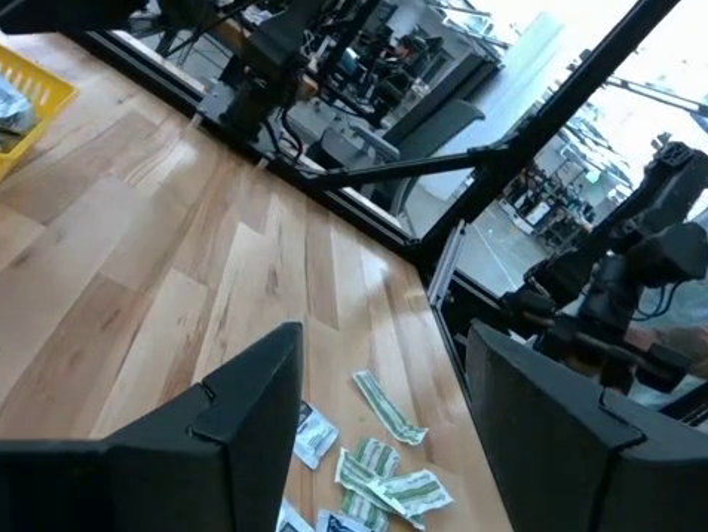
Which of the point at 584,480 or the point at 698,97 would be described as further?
the point at 698,97

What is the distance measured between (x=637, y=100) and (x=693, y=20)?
0.601 m

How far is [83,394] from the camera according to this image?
0.863ft

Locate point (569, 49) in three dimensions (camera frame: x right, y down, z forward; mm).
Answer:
(1657, -1664, 3732)

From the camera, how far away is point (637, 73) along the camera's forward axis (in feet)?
12.409

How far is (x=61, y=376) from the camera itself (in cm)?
26.2

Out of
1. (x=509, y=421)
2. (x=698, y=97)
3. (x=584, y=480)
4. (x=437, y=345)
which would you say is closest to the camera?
(x=584, y=480)

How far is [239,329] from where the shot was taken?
39.7cm

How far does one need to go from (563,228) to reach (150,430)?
14.102ft

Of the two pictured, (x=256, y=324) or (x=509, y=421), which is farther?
(x=256, y=324)

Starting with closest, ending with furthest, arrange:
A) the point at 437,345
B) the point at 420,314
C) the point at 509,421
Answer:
the point at 509,421
the point at 437,345
the point at 420,314

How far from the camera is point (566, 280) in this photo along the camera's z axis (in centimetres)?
84.6

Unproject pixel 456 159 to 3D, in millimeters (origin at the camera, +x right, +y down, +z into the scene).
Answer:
(153, -159, 727)

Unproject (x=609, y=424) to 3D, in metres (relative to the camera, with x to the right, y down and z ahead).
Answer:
(0.034, 0.021, 0.064)

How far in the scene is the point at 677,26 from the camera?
356.8 centimetres

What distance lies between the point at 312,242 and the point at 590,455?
575 millimetres

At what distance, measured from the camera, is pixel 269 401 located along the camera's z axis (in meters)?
0.075

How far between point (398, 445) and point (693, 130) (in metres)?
4.076

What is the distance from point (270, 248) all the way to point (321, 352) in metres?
0.150

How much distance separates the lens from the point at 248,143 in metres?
0.690

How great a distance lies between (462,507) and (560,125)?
0.538m

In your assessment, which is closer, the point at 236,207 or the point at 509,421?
the point at 509,421

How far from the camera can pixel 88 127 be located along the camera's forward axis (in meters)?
0.483
